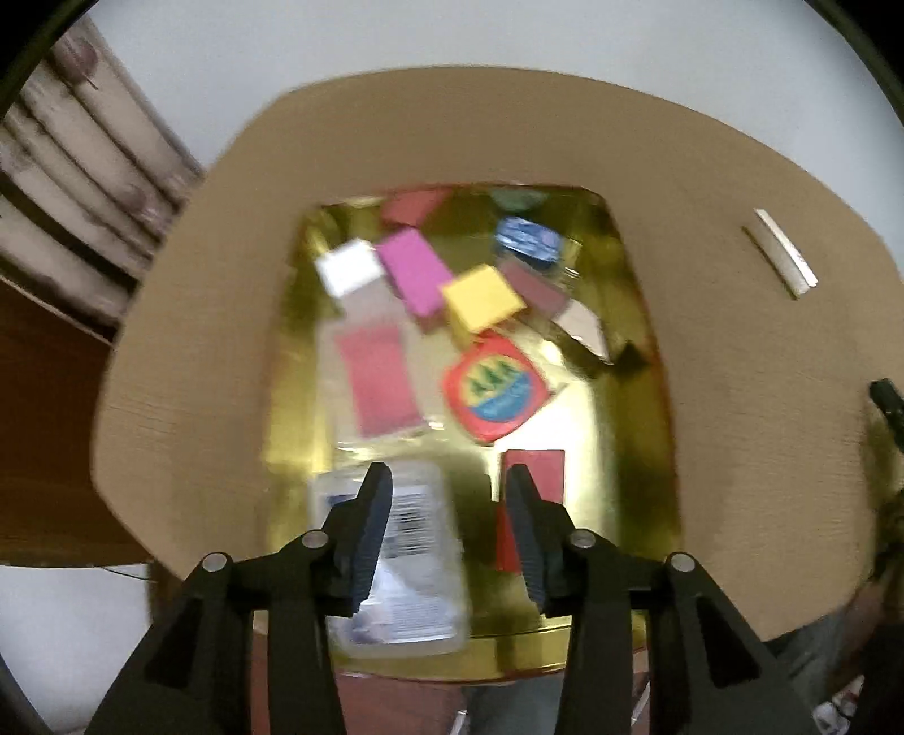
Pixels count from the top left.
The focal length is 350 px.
Which of the red round-logo packet at column 497, row 385 or the pink block at column 412, row 272 survives longer if the picture is cropped upward from its bottom?
The pink block
Starting a slow downward pan at the top of the picture, which would a viewer see before the other: the red round-logo packet at column 497, row 385 or the pink block at column 412, row 272?
The pink block
